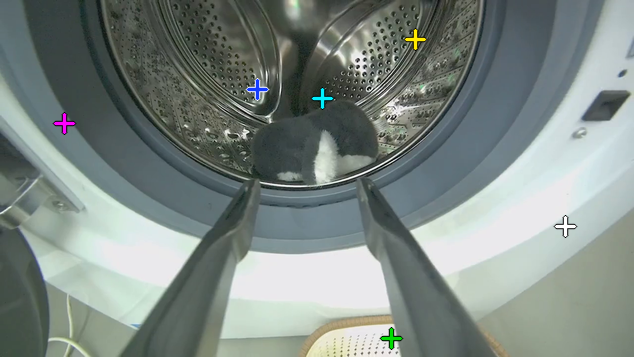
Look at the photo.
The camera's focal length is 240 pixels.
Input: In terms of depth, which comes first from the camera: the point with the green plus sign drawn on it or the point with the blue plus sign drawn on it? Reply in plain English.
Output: Looks like the point with the green plus sign drawn on it.
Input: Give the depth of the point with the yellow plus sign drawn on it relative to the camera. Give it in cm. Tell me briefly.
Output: 47.6 cm from the camera.
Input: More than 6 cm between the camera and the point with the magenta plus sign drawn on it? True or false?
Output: true
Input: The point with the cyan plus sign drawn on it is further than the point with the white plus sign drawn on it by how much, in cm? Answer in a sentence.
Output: That's about 35.0 cm.
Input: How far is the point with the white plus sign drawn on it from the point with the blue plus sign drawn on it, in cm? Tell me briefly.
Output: 51.9 cm
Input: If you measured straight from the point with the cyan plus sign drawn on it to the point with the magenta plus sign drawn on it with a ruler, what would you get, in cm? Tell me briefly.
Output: Straight line: 46.3 cm.
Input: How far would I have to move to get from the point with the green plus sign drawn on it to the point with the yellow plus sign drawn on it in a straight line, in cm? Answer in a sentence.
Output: I get 54.5 cm.
